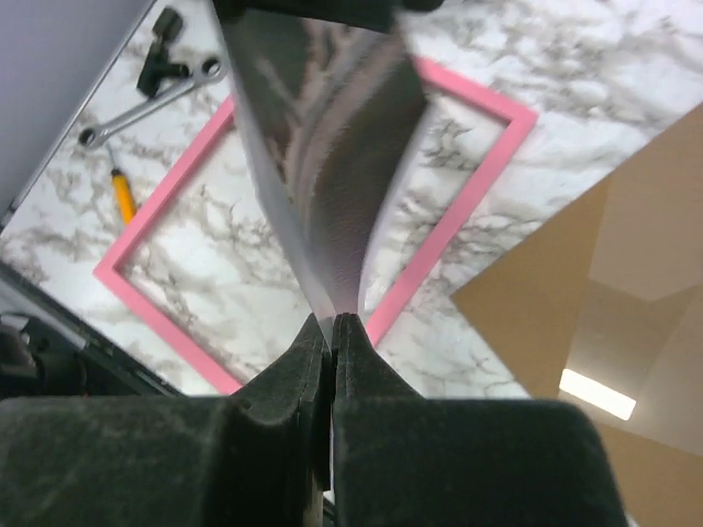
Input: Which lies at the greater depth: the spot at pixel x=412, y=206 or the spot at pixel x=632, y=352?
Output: the spot at pixel x=412, y=206
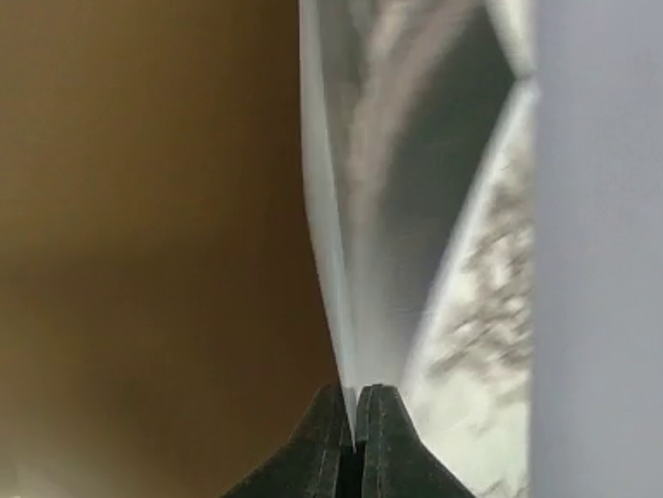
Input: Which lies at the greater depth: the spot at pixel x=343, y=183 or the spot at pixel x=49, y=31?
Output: the spot at pixel x=343, y=183
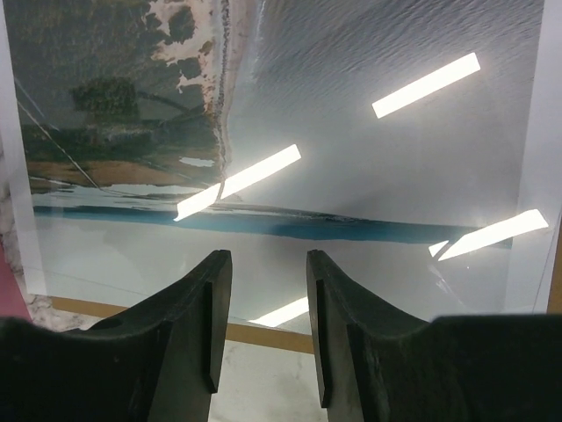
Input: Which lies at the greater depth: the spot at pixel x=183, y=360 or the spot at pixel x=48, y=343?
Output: the spot at pixel x=183, y=360
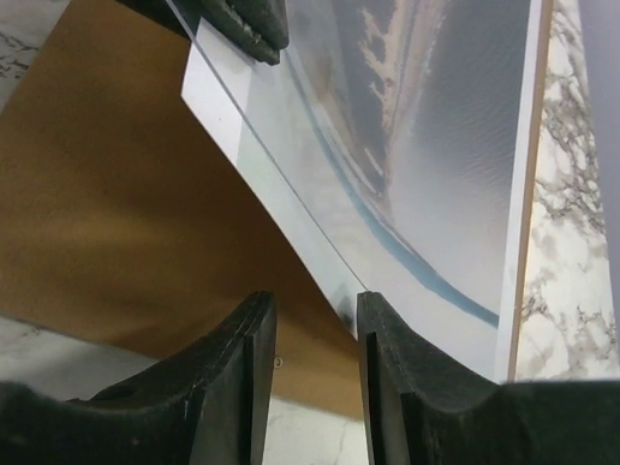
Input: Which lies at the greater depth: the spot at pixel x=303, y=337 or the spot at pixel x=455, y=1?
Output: the spot at pixel x=455, y=1
